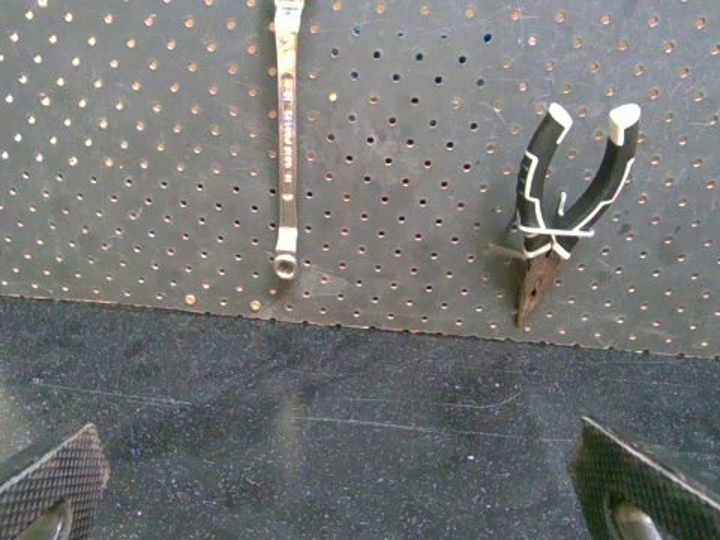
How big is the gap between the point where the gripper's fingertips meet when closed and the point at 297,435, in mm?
203

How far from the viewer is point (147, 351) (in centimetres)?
33.9

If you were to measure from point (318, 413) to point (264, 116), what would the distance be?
19.5 cm

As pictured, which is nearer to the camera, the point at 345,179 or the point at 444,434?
the point at 444,434

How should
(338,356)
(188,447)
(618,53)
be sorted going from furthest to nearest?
1. (338,356)
2. (618,53)
3. (188,447)

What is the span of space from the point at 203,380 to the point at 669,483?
29.4 cm

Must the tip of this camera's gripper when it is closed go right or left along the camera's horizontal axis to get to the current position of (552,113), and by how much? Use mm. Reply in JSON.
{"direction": "right", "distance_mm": 111}

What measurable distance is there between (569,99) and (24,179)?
379mm

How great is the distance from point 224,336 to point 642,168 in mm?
309

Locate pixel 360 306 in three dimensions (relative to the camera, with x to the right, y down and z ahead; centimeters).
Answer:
(0.0, 2.8, 37.5)

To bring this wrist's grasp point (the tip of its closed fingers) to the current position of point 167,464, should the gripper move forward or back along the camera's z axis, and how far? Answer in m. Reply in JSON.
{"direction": "forward", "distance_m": 0.165}

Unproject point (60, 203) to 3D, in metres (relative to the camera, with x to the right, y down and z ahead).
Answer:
(-0.224, -0.050, 0.347)

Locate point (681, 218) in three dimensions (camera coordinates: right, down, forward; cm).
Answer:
(21.3, -3.4, 33.7)

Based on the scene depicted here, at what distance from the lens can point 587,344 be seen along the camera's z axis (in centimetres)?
38.0

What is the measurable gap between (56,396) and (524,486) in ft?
0.941

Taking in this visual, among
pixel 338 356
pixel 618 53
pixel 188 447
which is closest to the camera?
pixel 188 447

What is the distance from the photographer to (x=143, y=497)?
0.243 meters

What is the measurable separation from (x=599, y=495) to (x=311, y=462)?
21.1 cm

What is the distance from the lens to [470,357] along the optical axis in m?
0.363

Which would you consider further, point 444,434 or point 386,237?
point 386,237

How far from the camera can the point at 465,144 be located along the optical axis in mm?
320

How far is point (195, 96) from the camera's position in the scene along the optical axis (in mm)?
312

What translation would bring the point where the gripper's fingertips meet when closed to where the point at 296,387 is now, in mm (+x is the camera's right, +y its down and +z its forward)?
(-36, 42, 226)

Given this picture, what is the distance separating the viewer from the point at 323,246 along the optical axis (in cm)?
35.5

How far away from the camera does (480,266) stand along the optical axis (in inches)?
14.02

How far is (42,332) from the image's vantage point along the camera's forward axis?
34.8 centimetres
